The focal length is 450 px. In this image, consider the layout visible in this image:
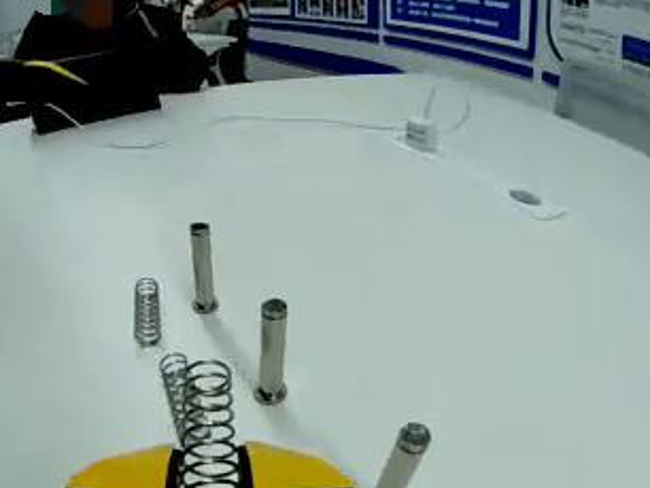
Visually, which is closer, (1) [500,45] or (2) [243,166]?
(2) [243,166]

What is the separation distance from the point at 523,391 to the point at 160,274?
0.832 feet

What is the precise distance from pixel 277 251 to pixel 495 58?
7.723 ft

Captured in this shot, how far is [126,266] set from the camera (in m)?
0.31

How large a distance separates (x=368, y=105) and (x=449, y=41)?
200.7 centimetres

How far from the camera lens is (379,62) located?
3.01m

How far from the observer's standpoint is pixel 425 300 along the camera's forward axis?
305mm

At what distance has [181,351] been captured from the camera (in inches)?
9.45

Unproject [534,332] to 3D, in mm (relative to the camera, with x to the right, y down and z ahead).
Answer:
(146, 58, 280)

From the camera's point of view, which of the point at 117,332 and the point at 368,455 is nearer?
the point at 368,455

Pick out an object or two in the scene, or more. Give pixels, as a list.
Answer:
- spring (204, 433)

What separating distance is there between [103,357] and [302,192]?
0.875 ft

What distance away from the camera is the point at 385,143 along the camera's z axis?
0.61 m

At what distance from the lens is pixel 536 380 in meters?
0.24

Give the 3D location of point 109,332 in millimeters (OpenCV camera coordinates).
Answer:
(-128, 55, 244)

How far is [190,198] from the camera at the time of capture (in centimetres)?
41.4

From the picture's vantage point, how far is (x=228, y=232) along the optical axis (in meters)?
0.36

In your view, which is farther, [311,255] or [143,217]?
[143,217]
